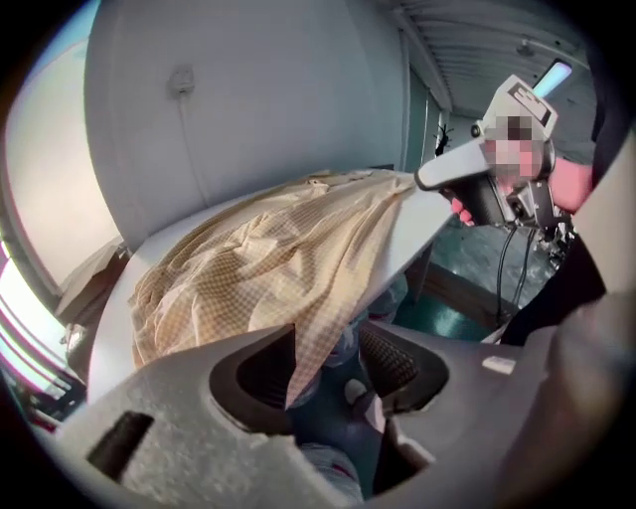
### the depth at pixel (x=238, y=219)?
around 33.3cm

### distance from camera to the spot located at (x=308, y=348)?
around 10.6cm

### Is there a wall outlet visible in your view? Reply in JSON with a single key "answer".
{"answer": "yes"}

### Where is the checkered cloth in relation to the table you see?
The checkered cloth is lying on the white table, with part of it hanging over the edge.

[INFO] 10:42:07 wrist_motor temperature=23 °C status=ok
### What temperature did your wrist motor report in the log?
23 °C

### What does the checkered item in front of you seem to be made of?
Woven fabric

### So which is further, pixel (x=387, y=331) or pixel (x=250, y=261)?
pixel (x=250, y=261)

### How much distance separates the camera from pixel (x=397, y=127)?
around 118.4cm

